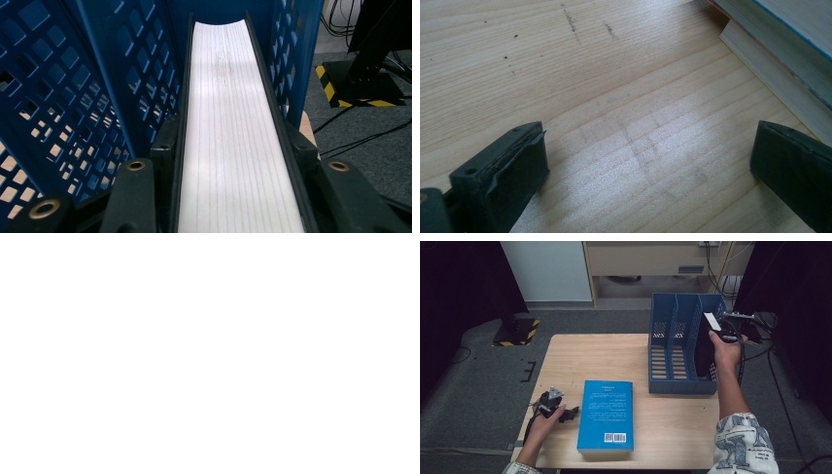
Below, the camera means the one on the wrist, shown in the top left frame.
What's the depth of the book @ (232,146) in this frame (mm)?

76 mm

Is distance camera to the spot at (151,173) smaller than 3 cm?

nope

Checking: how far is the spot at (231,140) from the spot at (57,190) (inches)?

6 in

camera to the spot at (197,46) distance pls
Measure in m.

0.13 m

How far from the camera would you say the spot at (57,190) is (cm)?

16 cm

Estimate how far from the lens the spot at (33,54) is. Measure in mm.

142 mm

